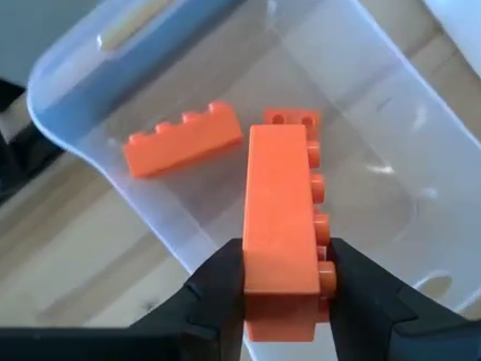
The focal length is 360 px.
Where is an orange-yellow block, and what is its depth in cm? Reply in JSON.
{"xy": [183, 142], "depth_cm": 19.4}
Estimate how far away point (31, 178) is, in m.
0.229
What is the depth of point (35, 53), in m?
0.231
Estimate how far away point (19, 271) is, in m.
0.232
